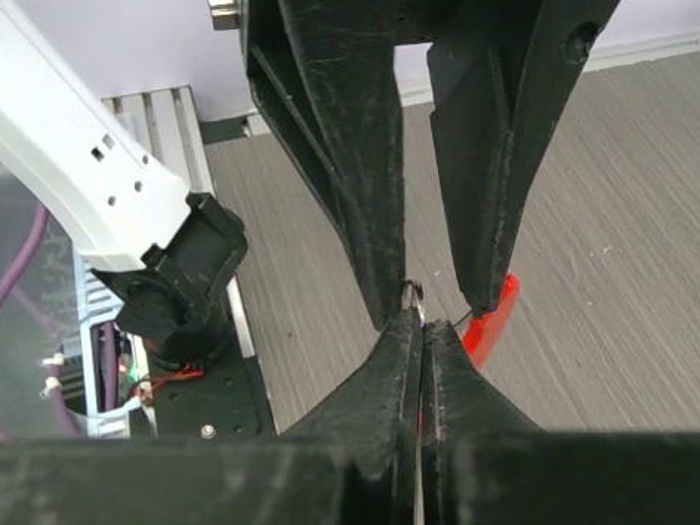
Which one's further back, the point at <58, 323> or the point at <12, 148>?
Answer:
the point at <58, 323>
Determine whether the point at <407, 323> or the point at <193, 64> is closer to the camera.
Answer:
the point at <407, 323>
From this vantage point, how far off is the point at <354, 300>?
Answer:
approx. 0.557 meters
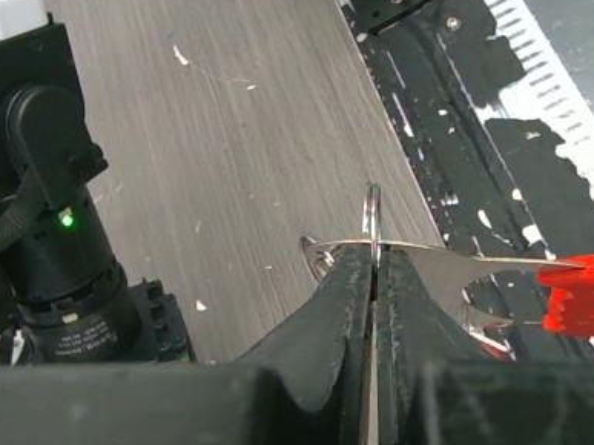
Which one's further back, the point at <580, 227> or the point at <303, 318>?
Answer:
the point at <580, 227>
Determine whether the point at <238, 46> or the point at <496, 109> is closer to the camera.
Answer:
the point at <496, 109>
From this vantage point, how far off is the point at <588, 249>?
Answer:
approx. 0.402 meters
